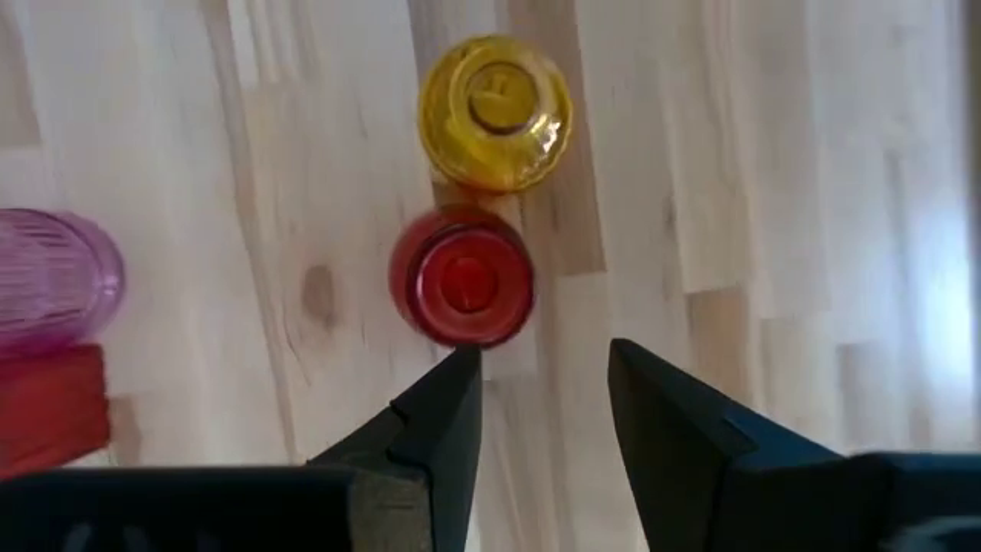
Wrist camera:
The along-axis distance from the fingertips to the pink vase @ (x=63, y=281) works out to 0.10 m.
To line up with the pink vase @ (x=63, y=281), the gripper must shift left.
